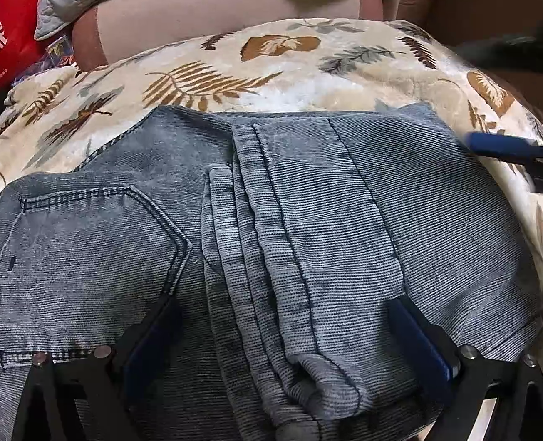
What's the distance from my viewpoint to pixel (409, 333)?
Answer:
81 millimeters
Give me the range from the camera to pixel (221, 78).
Answer:
257 millimeters
Need the closer of pixel (340, 283) and pixel (228, 159) to the camera.
Answer:
pixel (340, 283)
